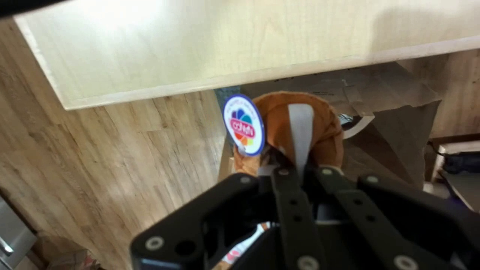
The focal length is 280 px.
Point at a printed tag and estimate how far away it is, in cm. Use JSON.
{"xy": [242, 119], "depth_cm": 14.9}
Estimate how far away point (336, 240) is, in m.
0.088
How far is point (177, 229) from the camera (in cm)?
9.0
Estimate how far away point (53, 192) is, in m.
1.728
